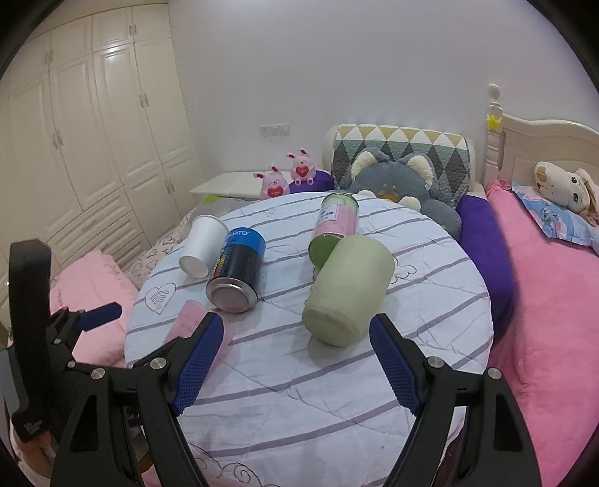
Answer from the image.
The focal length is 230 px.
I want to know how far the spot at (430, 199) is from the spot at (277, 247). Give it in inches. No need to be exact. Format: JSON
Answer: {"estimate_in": 28}
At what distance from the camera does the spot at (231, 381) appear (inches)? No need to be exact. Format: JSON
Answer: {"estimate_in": 8}
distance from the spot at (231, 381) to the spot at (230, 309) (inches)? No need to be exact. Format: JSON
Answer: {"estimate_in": 4}
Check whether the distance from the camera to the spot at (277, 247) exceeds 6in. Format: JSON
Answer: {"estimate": true}
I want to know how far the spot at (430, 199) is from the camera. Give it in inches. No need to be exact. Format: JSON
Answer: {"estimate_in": 31}
